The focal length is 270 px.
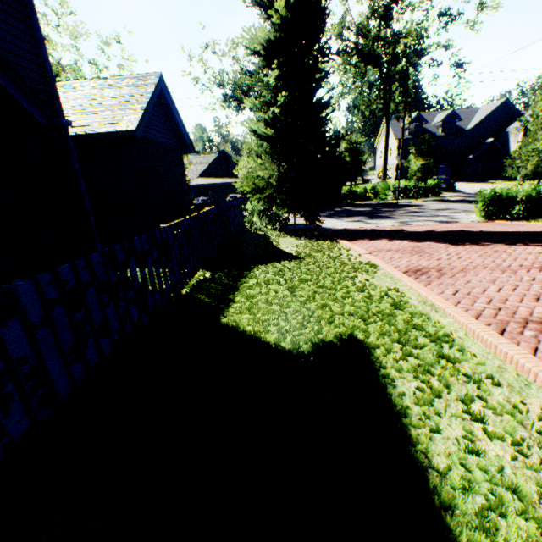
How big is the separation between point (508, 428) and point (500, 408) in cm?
26

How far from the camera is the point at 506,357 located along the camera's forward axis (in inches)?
118

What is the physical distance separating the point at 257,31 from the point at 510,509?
52.6 feet

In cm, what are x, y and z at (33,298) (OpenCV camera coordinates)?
(-185, 21, 211)

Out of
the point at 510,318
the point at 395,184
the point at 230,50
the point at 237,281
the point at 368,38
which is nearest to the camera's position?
the point at 510,318

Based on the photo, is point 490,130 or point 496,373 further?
point 490,130

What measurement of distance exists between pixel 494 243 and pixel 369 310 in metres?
7.04

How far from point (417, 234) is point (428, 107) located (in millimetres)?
83115

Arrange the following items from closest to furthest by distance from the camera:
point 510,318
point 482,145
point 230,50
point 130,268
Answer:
point 130,268 → point 510,318 → point 230,50 → point 482,145

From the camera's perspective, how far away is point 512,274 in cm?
542

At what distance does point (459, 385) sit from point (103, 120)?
35.7ft

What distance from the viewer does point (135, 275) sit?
3.51 meters

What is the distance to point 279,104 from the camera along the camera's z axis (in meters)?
12.1

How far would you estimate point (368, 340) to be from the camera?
10.5 feet

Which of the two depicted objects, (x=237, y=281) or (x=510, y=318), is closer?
(x=510, y=318)

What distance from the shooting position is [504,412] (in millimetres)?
2312

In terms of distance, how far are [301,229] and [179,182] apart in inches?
321

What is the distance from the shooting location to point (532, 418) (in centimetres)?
227

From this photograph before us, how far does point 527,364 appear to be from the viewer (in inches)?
109

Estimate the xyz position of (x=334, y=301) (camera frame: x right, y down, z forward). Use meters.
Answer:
(1.03, 0.48, 4.36)

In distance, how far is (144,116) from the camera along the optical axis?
8625 mm

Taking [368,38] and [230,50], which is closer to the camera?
[230,50]

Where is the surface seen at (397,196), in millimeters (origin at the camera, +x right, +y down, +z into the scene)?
(13461, -7878, 28812)
